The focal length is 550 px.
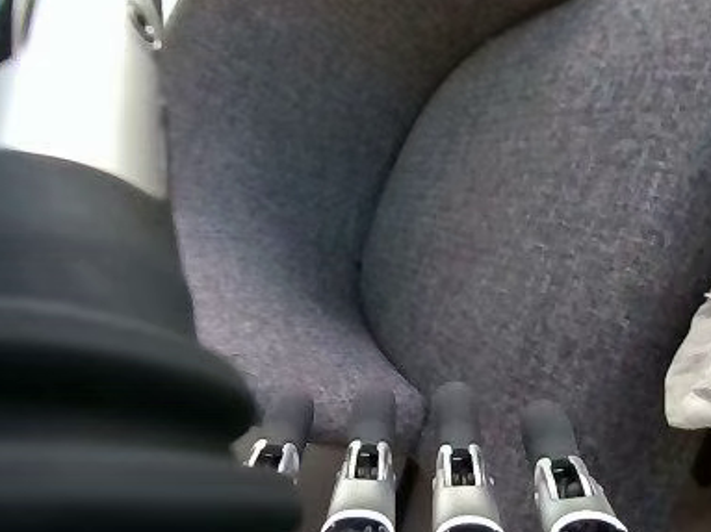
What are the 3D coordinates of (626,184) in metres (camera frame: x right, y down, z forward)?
(0.218, -0.065, 0.439)

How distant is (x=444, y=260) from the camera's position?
24.86 inches

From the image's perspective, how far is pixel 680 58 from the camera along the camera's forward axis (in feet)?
1.46

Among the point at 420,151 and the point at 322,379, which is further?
the point at 420,151

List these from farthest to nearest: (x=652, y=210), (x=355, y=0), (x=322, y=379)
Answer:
1. (x=355, y=0)
2. (x=322, y=379)
3. (x=652, y=210)

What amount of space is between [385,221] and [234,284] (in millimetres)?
251

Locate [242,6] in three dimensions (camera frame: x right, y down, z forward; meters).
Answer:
(-0.158, -0.363, 0.833)

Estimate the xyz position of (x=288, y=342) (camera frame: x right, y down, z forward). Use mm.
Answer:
(-76, 89, 626)

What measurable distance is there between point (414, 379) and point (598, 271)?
25.2 cm

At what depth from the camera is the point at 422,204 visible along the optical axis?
29.13 inches

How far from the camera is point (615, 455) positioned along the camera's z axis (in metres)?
0.41

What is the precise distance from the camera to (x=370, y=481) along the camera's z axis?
0.10 m

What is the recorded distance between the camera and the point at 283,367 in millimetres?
572

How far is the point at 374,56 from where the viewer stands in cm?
84.2

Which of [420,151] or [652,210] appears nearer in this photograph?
[652,210]

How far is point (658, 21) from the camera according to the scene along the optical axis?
478 mm

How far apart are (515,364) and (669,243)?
157 mm

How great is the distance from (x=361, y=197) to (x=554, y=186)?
17.24 inches

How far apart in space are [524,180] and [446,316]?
0.16 metres

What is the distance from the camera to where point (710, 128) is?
0.41 m

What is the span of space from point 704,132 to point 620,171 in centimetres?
6.3

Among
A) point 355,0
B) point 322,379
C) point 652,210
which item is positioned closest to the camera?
point 652,210
